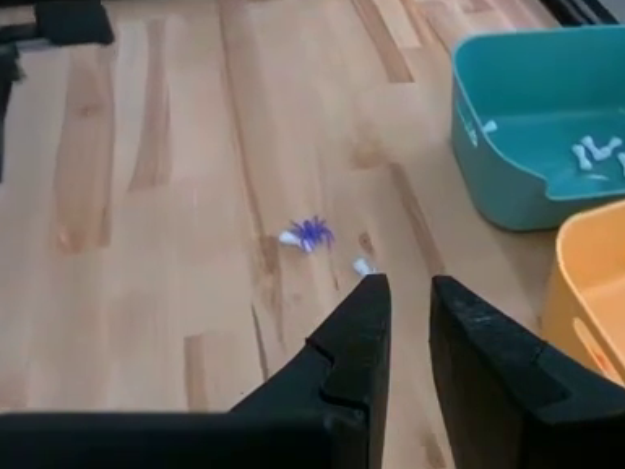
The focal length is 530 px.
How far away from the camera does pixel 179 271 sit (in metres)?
0.363

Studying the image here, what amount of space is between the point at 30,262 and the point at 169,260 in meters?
0.092

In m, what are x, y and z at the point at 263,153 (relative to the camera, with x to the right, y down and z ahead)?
(-0.038, -0.065, 0.427)

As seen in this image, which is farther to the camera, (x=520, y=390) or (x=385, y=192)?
(x=385, y=192)

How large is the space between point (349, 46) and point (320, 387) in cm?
49.3

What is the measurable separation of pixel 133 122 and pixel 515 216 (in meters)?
0.315

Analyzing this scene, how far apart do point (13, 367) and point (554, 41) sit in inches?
16.98

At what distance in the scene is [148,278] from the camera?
362mm

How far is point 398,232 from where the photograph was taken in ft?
1.228

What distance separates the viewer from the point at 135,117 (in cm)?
45.7

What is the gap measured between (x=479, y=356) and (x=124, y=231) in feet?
1.145

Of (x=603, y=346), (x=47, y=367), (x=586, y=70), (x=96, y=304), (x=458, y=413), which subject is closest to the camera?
(x=458, y=413)

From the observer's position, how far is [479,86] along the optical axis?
40.8cm

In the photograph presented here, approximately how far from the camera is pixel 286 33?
527 mm

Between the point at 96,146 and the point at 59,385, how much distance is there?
19.7cm

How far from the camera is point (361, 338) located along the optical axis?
0.252ft

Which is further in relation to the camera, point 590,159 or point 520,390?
point 590,159

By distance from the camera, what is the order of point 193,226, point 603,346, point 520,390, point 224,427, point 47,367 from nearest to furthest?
point 224,427, point 520,390, point 603,346, point 47,367, point 193,226

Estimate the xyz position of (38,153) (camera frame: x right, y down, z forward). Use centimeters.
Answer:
(-21.3, -6.4, 43.4)

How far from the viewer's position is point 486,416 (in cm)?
7.2

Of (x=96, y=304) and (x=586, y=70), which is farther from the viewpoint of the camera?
(x=586, y=70)

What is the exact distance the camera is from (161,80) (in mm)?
486

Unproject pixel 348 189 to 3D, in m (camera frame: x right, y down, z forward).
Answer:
(0.028, -0.035, 0.401)
